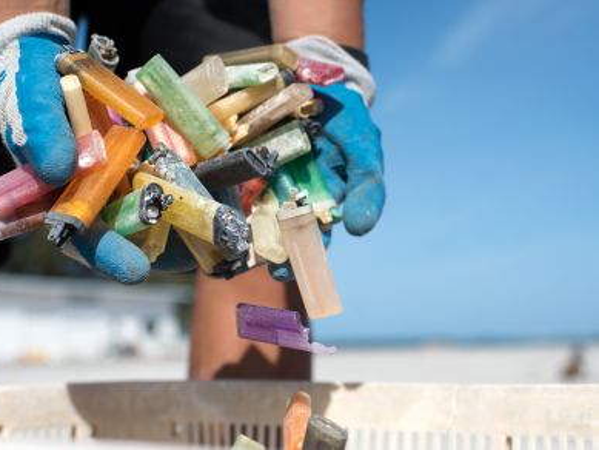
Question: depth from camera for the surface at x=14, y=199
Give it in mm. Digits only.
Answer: 760

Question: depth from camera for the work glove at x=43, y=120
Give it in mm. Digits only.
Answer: 741

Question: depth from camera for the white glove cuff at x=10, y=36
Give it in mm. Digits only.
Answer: 798

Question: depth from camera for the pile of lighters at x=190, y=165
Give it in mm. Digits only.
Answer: 812

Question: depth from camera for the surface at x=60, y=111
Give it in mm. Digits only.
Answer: 752

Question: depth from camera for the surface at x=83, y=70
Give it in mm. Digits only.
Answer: 775

